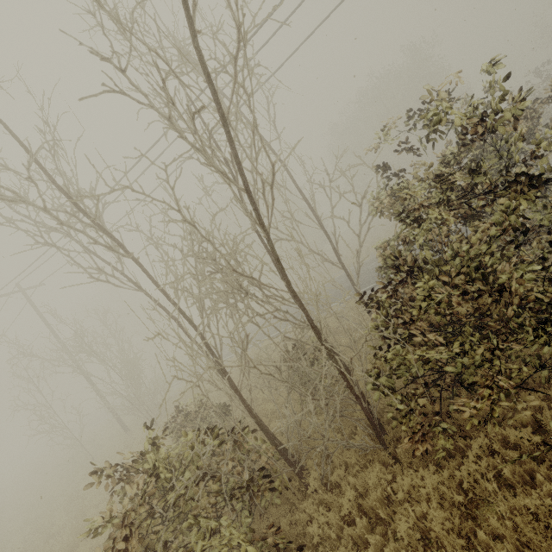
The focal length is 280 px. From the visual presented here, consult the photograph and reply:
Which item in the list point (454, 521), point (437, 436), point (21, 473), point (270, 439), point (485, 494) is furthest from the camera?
point (21, 473)

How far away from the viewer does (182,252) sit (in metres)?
6.04

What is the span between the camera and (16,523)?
14.7m

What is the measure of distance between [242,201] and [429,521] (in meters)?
6.46

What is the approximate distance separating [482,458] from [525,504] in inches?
39.9

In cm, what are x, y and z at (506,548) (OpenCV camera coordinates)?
(302, 357, 361)

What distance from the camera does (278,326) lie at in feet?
67.7

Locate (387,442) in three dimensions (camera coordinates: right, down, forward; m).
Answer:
(2.42, 3.60, 5.98)

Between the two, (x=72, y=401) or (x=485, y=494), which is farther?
(x=72, y=401)

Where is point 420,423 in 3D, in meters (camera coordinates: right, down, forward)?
(2.89, 2.96, 5.52)

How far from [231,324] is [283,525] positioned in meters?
31.2

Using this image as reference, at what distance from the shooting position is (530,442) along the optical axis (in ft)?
14.7

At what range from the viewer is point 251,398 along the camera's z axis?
725cm

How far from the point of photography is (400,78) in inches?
1185

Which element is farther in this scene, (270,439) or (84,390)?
(84,390)

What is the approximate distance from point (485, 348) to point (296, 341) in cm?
350

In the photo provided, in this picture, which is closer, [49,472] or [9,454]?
[49,472]

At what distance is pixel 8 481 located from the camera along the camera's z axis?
30.1 m

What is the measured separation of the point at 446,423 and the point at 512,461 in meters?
1.22

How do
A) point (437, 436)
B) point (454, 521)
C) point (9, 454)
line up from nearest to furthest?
point (454, 521) → point (437, 436) → point (9, 454)
